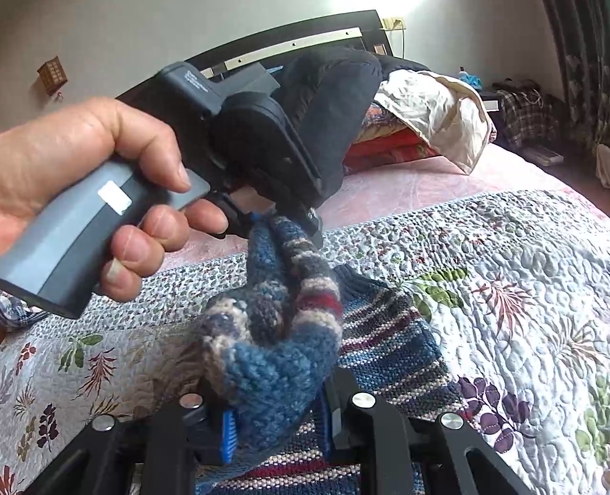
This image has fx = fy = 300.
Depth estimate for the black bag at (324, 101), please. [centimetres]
52.3 cm
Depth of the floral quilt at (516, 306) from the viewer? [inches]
10.8 in
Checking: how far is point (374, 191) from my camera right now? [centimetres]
58.7 cm
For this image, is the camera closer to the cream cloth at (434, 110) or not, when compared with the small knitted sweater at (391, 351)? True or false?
False
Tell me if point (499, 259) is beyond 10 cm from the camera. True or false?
True
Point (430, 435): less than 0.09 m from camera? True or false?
True
